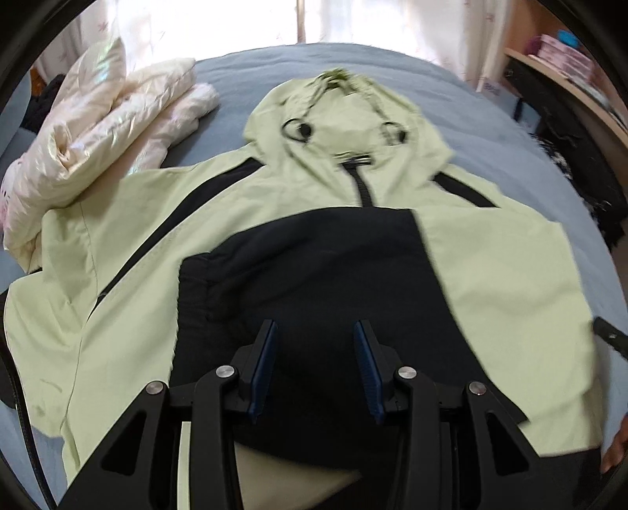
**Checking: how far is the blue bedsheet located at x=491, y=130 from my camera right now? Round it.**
approximately 13 inches

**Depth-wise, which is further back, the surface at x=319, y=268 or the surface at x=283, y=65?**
the surface at x=283, y=65

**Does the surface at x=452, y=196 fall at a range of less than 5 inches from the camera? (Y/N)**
N

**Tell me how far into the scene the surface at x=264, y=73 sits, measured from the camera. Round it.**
approximately 15 inches

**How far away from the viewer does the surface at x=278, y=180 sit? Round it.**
approximately 8 inches

